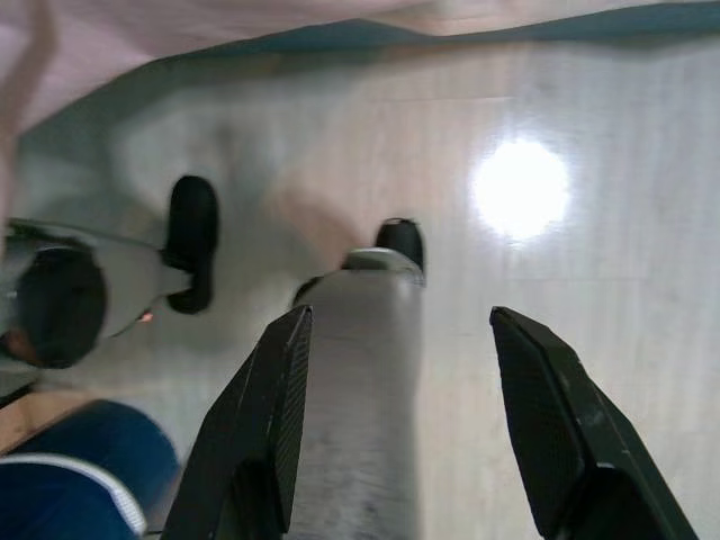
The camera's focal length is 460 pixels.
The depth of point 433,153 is 588 millimeters.
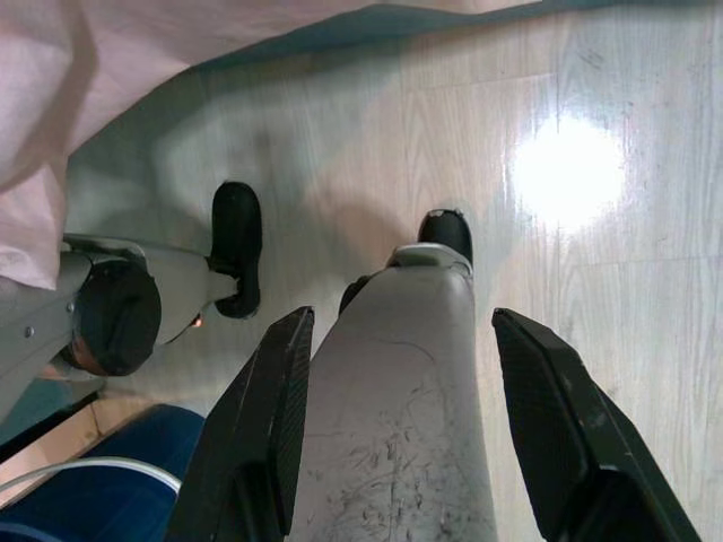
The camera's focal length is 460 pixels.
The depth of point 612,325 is 593 millimeters.
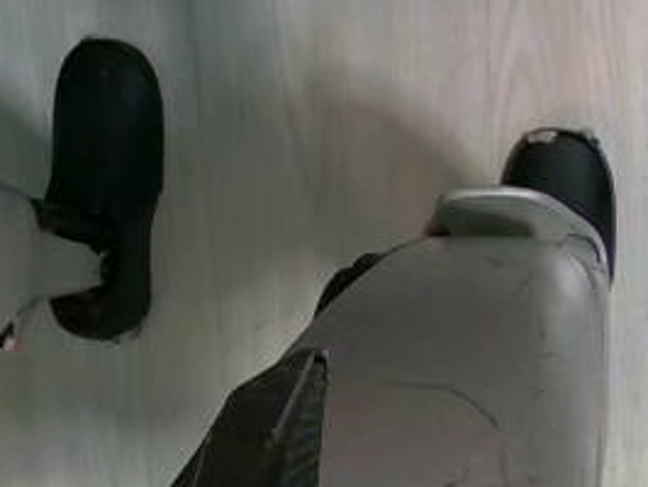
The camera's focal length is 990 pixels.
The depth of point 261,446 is 89 millimeters.
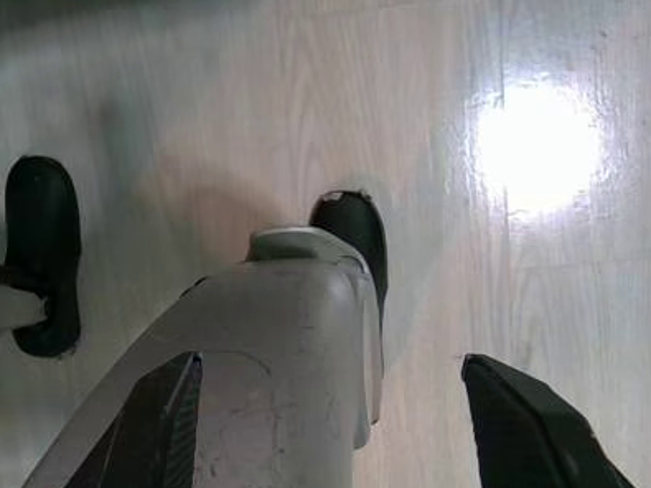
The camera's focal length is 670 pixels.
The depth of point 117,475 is 77 millimeters.
